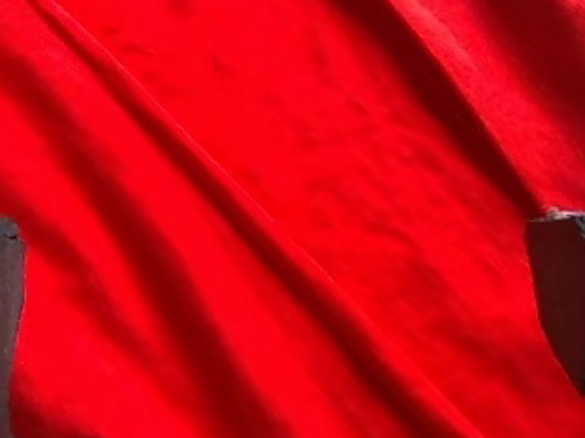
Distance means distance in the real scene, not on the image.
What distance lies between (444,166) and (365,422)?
0.069 metres

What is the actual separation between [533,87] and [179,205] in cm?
10.3

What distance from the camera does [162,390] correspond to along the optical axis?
0.158m

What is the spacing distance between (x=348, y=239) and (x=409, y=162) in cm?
2.8

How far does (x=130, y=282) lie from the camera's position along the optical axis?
0.163m

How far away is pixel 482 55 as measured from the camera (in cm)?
20.6

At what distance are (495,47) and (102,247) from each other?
0.397ft

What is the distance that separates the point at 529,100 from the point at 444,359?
0.249 ft

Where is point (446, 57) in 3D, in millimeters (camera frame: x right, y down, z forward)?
(41, -44, 202)

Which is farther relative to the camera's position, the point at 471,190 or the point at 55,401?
the point at 471,190

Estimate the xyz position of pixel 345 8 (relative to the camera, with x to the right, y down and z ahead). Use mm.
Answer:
(15, -59, 206)

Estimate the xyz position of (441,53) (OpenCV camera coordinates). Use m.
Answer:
(0.040, -0.045, 0.201)

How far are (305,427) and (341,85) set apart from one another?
0.293 ft

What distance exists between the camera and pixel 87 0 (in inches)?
7.48

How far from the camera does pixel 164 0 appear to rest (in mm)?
197

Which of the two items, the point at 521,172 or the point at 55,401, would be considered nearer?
the point at 55,401

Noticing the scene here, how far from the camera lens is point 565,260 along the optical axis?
0.309ft

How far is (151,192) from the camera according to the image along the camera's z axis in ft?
0.559

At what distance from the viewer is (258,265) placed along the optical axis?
173mm

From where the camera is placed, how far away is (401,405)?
0.168m
